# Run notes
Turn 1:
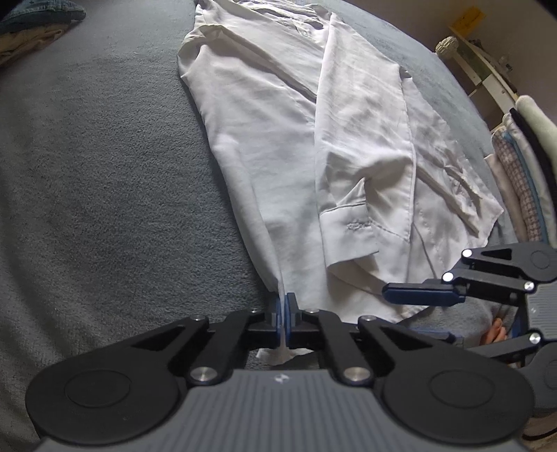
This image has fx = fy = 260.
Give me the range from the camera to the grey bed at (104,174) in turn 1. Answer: I'd estimate 157 mm.
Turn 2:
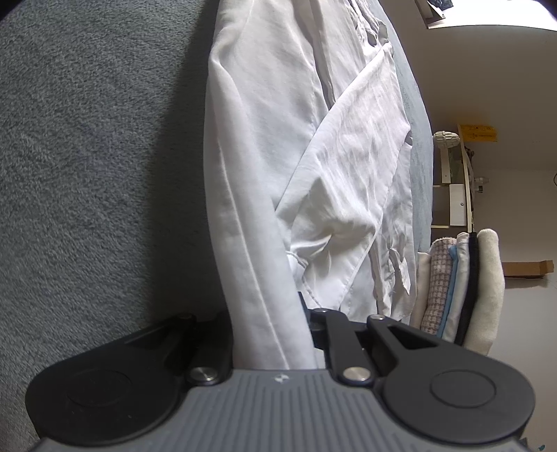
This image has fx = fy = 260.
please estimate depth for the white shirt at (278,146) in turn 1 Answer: I'd say 214 mm.
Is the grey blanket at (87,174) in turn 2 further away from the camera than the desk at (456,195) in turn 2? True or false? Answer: false
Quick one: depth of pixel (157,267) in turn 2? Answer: Roughly 103 mm.
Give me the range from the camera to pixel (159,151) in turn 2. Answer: Estimated at 99 mm.
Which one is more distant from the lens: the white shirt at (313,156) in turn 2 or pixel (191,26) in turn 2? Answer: I'd go with the white shirt at (313,156) in turn 2.
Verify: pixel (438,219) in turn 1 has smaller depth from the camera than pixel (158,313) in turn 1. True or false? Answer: false
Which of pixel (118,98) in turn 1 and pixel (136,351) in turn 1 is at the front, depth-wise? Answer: Pixel (136,351) in turn 1 is closest.
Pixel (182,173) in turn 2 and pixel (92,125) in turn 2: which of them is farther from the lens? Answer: Pixel (182,173) in turn 2.
